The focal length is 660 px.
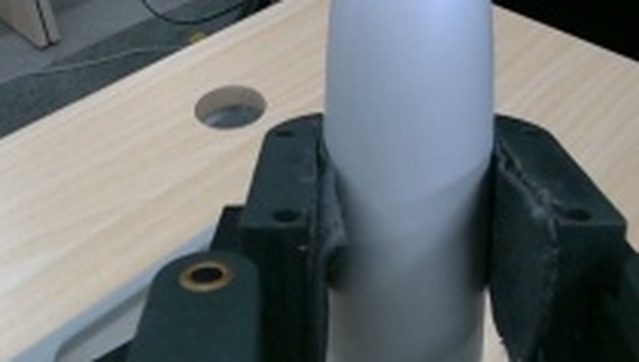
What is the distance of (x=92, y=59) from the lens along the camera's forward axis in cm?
165.0

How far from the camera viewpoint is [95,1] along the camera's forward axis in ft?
6.086

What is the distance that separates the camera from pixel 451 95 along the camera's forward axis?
8.6 cm

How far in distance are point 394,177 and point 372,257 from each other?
0.012m

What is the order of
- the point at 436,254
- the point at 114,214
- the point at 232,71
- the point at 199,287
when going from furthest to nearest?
the point at 232,71, the point at 114,214, the point at 436,254, the point at 199,287

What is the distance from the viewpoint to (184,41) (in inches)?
67.31

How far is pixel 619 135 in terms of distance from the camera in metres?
0.427

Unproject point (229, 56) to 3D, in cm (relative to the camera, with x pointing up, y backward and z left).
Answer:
(9.7, -50.5, 6.9)

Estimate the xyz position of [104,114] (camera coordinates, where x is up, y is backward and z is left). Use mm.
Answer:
(47, -456, 147)

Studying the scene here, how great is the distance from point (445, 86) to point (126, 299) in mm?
285

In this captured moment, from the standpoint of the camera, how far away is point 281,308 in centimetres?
7.4

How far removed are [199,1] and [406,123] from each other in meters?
1.856

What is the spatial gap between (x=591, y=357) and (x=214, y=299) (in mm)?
44

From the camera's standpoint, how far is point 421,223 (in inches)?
3.51

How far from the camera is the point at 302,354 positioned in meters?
0.075

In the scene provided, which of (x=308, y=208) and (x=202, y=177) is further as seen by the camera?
(x=202, y=177)

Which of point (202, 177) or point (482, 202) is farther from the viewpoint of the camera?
point (202, 177)
